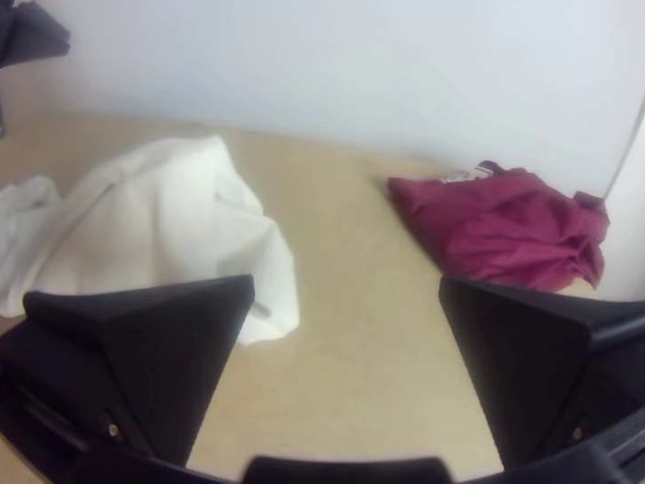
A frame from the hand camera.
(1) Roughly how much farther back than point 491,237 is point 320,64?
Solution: Subtracting the depth of point 491,237 from that of point 320,64 gives 0.218 m.
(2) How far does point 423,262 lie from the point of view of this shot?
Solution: The depth of point 423,262 is 0.290 m.
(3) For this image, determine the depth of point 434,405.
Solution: Point 434,405 appears at a camera distance of 0.183 m.
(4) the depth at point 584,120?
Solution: The distance between the lens and point 584,120 is 0.424 m.
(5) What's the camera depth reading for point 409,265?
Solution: Point 409,265 appears at a camera distance of 0.286 m.
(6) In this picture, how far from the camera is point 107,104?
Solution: Looking through the camera, point 107,104 is about 0.620 m away.
